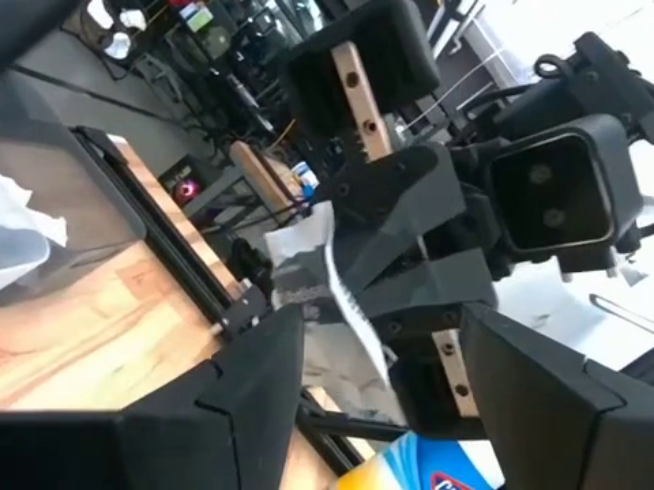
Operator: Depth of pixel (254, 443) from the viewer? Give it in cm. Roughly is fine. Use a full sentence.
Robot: Looking through the camera, pixel (254, 443) is about 7 cm away.
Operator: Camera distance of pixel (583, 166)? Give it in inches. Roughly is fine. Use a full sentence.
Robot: Pixel (583, 166) has a depth from the camera of 6 in.
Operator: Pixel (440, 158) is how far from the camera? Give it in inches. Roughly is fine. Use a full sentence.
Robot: In camera coordinates, pixel (440, 158) has a depth of 6 in.
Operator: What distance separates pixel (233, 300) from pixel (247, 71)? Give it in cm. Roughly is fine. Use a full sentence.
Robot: The estimated distance from pixel (247, 71) to pixel (233, 300) is 359 cm.
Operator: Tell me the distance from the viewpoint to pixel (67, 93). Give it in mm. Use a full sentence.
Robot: In camera coordinates, pixel (67, 93) has a depth of 2767 mm.
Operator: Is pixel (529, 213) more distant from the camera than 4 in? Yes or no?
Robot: Yes
